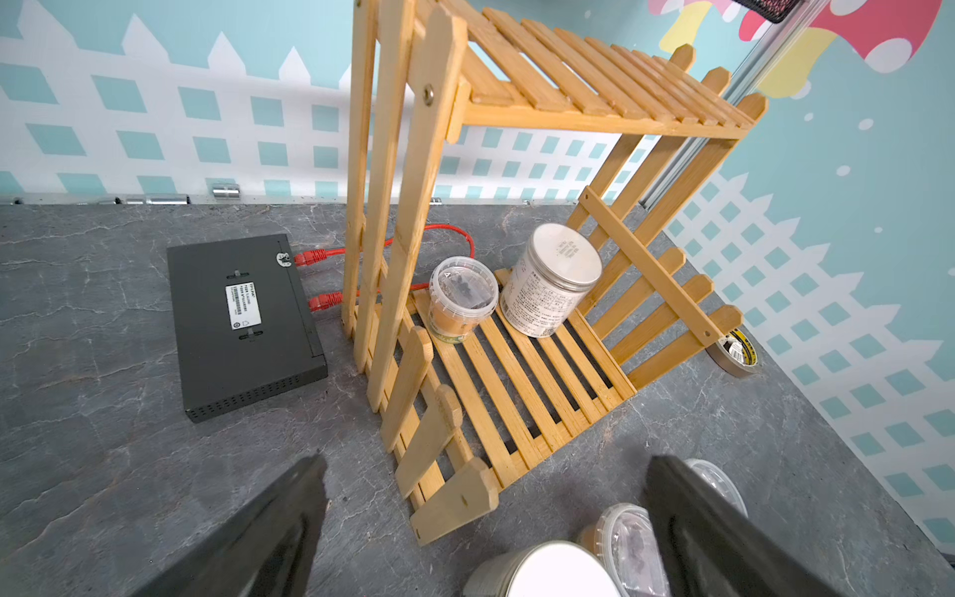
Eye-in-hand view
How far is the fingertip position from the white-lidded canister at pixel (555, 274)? The white-lidded canister at pixel (555, 274) lies roughly 10.1 inches from the fingertips.
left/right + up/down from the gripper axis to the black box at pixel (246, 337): Aligning the claw with the black box at pixel (246, 337) in the gripper's own frame takes 8.0 inches left and 3.0 inches down.
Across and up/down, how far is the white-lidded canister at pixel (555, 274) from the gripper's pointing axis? Aligning the claw with the white-lidded canister at pixel (555, 274) in the gripper's frame takes 2.9 inches right and 2.0 inches down.
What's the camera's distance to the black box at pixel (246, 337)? The depth of the black box at pixel (246, 337) is 11.3 inches.
